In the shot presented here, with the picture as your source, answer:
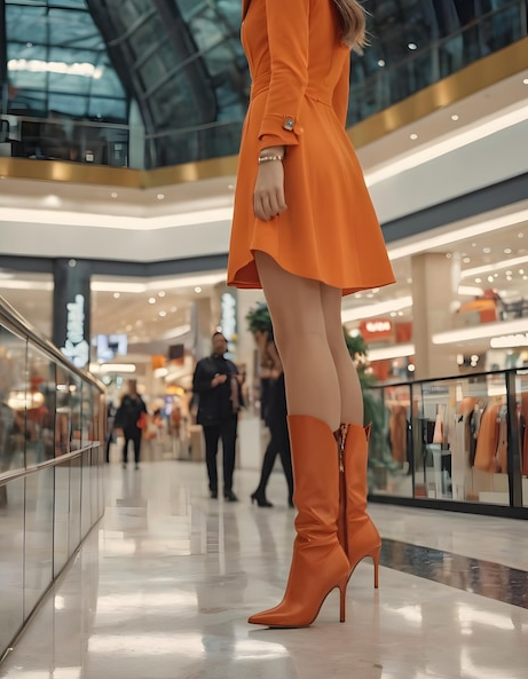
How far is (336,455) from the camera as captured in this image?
1944 millimetres

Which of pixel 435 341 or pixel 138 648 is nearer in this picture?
pixel 138 648

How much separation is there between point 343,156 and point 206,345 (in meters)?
15.3

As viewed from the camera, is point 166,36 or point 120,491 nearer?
point 120,491

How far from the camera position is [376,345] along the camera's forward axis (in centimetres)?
1409

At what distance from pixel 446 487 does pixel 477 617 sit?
12.3 feet

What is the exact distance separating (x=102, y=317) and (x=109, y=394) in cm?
320

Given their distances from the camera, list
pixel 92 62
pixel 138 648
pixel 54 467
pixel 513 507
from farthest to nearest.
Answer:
pixel 92 62, pixel 513 507, pixel 54 467, pixel 138 648

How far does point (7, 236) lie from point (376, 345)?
6.25 m

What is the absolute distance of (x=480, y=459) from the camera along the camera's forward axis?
17.3 feet

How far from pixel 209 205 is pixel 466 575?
38.6 feet

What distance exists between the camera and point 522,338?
11.2 metres

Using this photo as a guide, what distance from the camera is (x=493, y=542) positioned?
3631mm

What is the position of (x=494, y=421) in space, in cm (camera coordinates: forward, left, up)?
(525, -142, -51)

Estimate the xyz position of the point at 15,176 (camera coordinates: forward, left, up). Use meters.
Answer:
(12.66, 3.72, 2.43)

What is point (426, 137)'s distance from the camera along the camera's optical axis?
1055 centimetres

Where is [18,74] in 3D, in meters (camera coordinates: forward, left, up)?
(13.75, 3.99, 4.31)

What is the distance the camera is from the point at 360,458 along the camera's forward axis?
6.86 ft

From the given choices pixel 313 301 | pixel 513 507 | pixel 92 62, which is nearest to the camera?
pixel 313 301

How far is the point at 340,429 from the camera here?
202 centimetres

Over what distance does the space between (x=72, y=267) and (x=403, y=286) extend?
535 cm

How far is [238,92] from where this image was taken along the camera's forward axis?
44.6ft

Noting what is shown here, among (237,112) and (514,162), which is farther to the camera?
(237,112)
